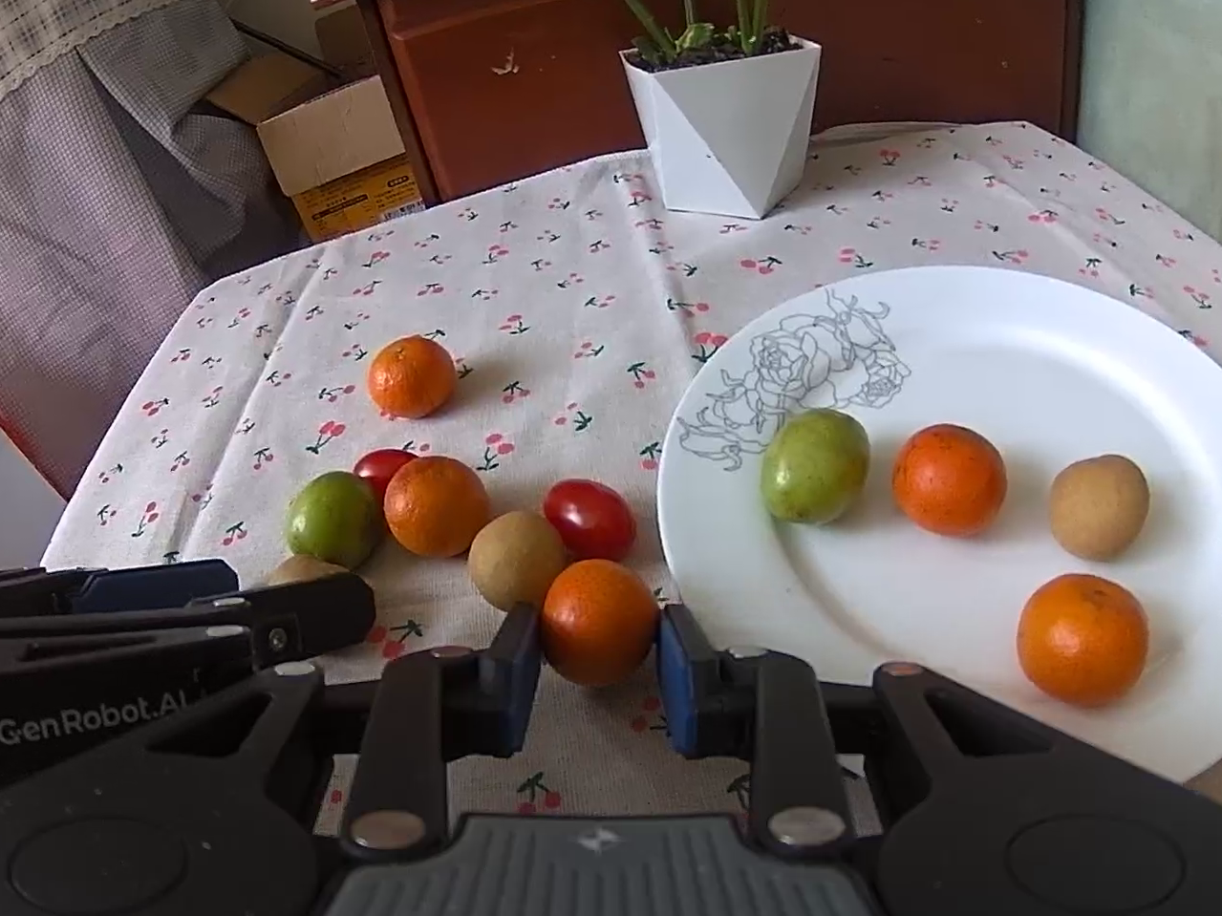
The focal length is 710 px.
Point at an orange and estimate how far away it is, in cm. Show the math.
Location: (599, 621)
Edge pixels: (576, 683), (619, 564)
Apparent size = √((619 − 576)² + (683 − 564)²) = 127 px
True size ≈ 2.6 cm
Depth = focal length × true size ÷ apparent size = 710 × 2.6 ÷ 127 = 14.5 cm
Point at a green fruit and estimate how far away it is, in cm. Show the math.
Location: (814, 466)
Edge pixels: (760, 461), (869, 471)
Apparent size = √((869 − 760)² + (471 − 461)²) = 109 px
True size ≈ 2.9 cm
Depth = focal length × true size ÷ apparent size = 710 × 2.9 ÷ 109 = 18.9 cm
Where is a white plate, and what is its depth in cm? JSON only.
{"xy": [1037, 328], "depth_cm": 22.1}
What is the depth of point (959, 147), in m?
0.361
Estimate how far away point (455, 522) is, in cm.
20.1
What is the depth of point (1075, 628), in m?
0.123
